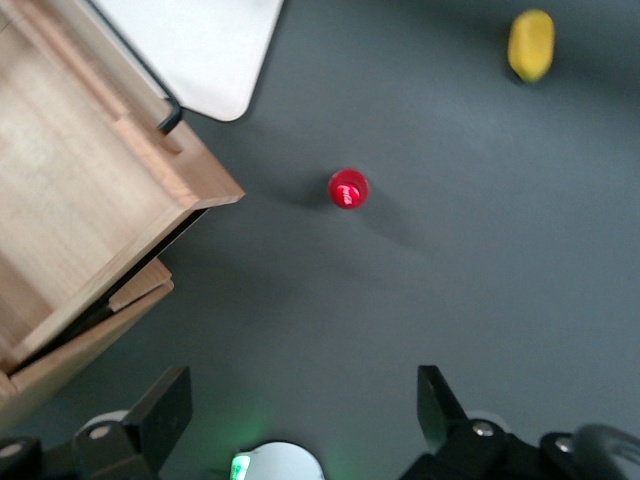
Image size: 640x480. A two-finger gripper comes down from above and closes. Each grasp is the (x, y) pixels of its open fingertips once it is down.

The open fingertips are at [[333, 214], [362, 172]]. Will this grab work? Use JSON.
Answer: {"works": true}

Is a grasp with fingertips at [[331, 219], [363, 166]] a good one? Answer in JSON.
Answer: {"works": true}

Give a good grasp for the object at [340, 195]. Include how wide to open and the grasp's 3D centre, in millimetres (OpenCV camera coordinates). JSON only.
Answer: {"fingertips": [[332, 210], [356, 172]], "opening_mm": 51, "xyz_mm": [23, -57, 454]}

